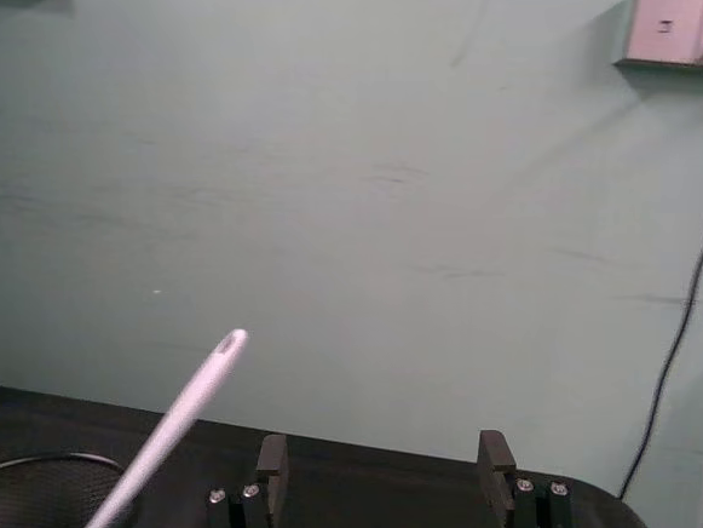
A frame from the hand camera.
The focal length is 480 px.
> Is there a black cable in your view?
Yes, a black cable runs down the right side.
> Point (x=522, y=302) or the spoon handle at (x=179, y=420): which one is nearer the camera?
the spoon handle at (x=179, y=420)
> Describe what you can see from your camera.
A pale, scuffed wall fills most of the view, with a dark surface along the bottom. A light-coloured handle sticks up at the lower left by a dark mesh container, and two black gripper fingers show at the bottom edge. A black cable runs down the right side, and part of a pinkish box is on the wall at the upper right.
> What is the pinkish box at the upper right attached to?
It is mounted on the pale wall.
